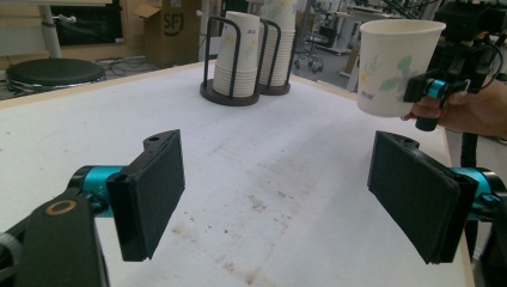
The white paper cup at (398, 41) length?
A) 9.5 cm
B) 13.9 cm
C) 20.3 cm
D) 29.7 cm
A
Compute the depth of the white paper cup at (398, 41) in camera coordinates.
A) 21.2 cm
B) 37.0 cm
A
